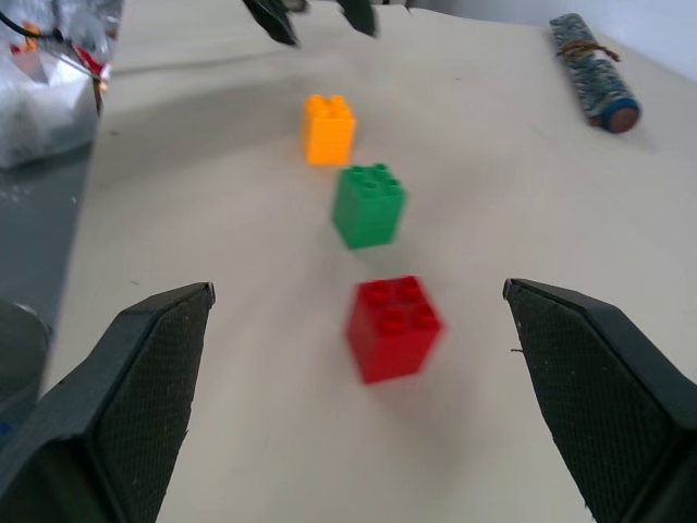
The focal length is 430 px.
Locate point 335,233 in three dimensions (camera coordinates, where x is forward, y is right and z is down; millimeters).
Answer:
(277, -5, -16)

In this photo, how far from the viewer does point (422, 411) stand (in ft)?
0.636

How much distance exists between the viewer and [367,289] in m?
0.196

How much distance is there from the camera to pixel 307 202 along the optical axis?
295 mm

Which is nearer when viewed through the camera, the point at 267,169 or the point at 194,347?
the point at 194,347

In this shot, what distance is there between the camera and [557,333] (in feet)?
0.269

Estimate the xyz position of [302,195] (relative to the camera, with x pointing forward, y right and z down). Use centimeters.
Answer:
(30.0, -2.9, -4.4)

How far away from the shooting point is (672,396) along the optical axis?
0.059 m

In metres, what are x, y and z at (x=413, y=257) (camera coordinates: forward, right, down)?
(0.270, 0.043, -0.001)

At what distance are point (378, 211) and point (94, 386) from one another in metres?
0.206

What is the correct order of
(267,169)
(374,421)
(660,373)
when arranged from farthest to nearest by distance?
(267,169)
(374,421)
(660,373)

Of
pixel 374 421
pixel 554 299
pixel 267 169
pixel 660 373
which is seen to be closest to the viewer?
pixel 660 373

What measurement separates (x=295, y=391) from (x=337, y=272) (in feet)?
0.261

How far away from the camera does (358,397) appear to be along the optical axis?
7.72 inches

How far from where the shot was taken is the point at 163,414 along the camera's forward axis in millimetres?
72

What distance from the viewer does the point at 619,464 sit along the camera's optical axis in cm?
6.4

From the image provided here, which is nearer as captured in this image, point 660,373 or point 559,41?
point 660,373

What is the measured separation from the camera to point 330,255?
26.2 centimetres

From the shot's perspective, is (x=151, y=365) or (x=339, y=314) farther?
(x=339, y=314)

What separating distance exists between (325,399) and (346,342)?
0.033m

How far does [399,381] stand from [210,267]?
0.392 feet

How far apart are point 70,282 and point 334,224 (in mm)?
152

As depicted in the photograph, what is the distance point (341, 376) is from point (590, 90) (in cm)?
48.1
